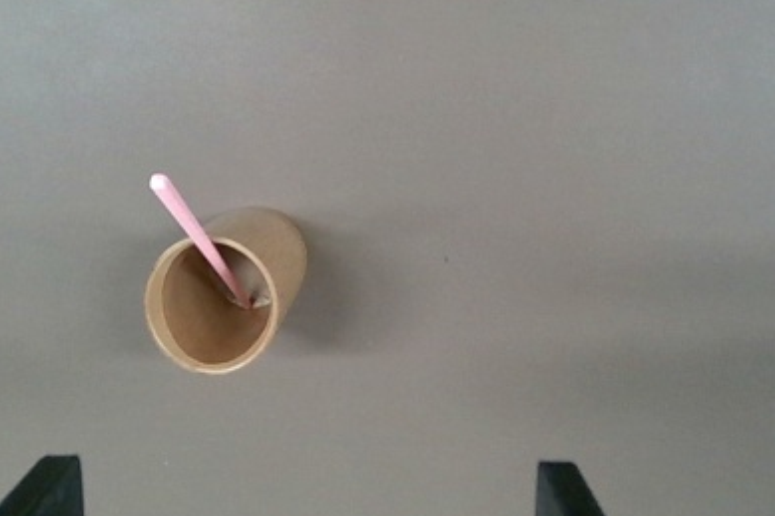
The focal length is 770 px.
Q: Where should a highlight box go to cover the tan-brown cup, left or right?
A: Left.
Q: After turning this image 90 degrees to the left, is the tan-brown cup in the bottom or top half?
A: Bottom.
